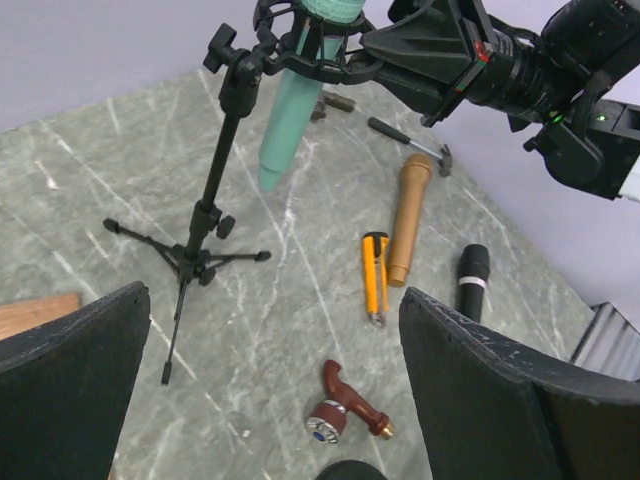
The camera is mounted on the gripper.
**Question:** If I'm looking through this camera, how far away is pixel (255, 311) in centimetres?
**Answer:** 51.4 cm

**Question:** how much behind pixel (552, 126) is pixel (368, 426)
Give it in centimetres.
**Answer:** 13.7 cm

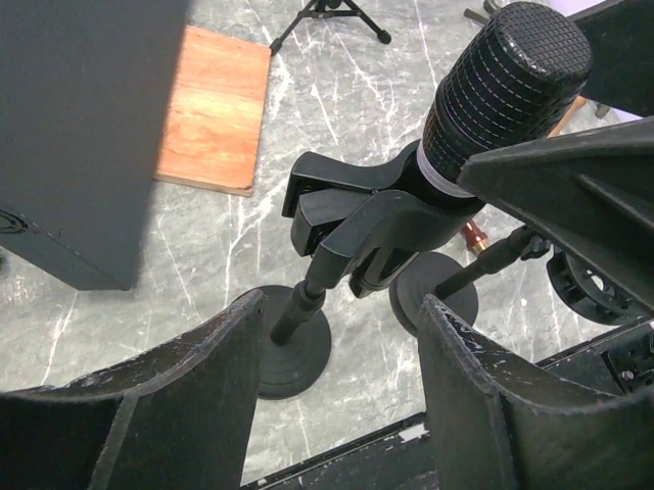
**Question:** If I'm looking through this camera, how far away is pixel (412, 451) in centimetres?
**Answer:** 42.5 cm

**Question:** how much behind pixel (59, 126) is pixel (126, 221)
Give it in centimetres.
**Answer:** 8.2 cm

